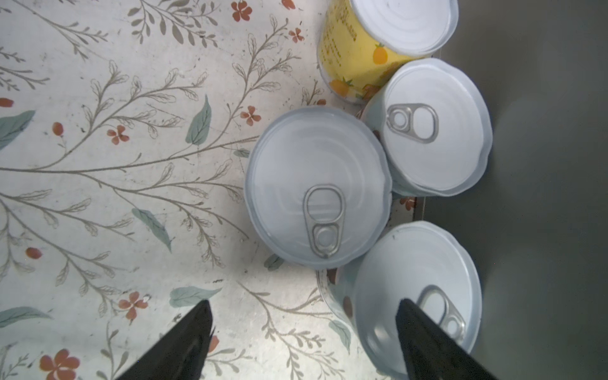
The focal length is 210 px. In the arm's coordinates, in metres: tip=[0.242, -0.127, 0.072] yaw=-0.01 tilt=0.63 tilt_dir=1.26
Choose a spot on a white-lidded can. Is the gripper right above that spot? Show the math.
White-lidded can: at (427, 114)
Spot straight below the gripper: (283, 277)
Gap right in the picture ≈ 0.073 m
Gap up in the picture ≈ 0.094 m
Picture right, in the arm's axes = (cos(yaw), sin(yaw)) = (cos(-0.01), sin(-0.01)) = (1.000, -0.010)
Picture up, in the arm's axes = (-sin(yaw), cos(yaw)) = (0.010, 1.000)
Move = gap right * picture right + gap up * picture up = 0.073 * (1.000, -0.010) + 0.094 * (0.010, 1.000) = (0.074, 0.093) m
New position = tip + move = (0.242, -0.127) + (0.074, 0.093) = (0.316, -0.034) m
Distance to move = sqrt(0.074^2 + 0.093^2) = 0.119 m
Lined up (within 0.02 m)? 0.119 >= 0.02, so no
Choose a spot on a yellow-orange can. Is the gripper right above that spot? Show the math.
Yellow-orange can: at (376, 34)
Spot straight below the gripper: (283, 277)
Gap right in the picture ≈ 0.043 m
Gap up in the picture ≈ 0.135 m
Picture right, in the arm's axes = (cos(yaw), sin(yaw)) = (cos(-0.01), sin(-0.01)) = (1.000, -0.010)
Picture up, in the arm's axes = (-sin(yaw), cos(yaw)) = (0.010, 1.000)
Move = gap right * picture right + gap up * picture up = 0.043 * (1.000, -0.010) + 0.135 * (0.010, 1.000) = (0.044, 0.135) m
New position = tip + move = (0.242, -0.127) + (0.044, 0.135) = (0.286, 0.008) m
Distance to move = sqrt(0.044^2 + 0.135^2) = 0.142 m
Lined up (within 0.02 m)? 0.142 >= 0.02, so no
